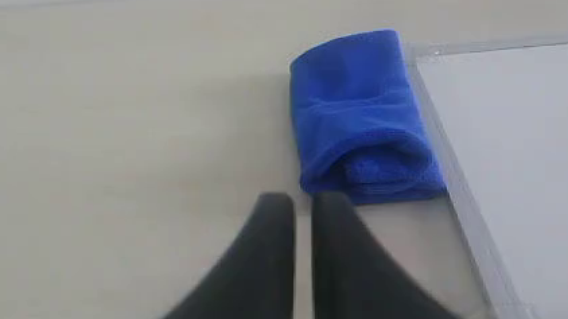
Prompt: Is the blue cloth's width under 60 mm?
(A) Yes (B) No
Response: (B)

